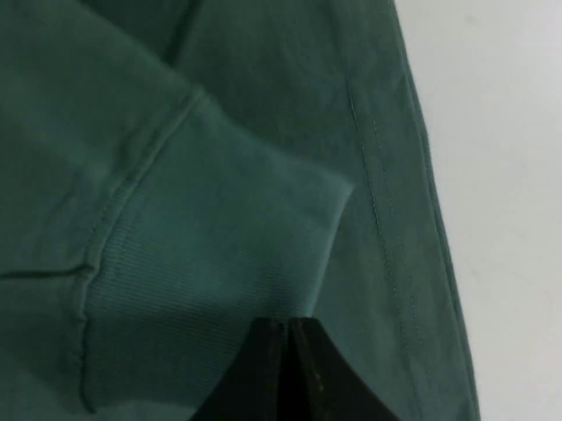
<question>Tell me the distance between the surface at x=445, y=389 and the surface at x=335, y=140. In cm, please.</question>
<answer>Best guess: 12 cm.</answer>
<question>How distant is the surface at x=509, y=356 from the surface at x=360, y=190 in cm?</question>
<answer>Looks like 11 cm.</answer>
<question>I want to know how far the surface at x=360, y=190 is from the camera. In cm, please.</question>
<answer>22 cm.</answer>
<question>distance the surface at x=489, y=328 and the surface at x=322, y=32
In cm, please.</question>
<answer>Somewhere around 15 cm.</answer>
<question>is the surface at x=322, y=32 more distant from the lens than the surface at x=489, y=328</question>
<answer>no</answer>
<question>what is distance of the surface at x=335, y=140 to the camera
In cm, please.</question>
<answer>Looks like 21 cm.</answer>
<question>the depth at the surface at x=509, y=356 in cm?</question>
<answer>Roughly 24 cm from the viewpoint.</answer>
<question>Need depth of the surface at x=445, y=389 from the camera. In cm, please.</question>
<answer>Estimated at 24 cm.</answer>
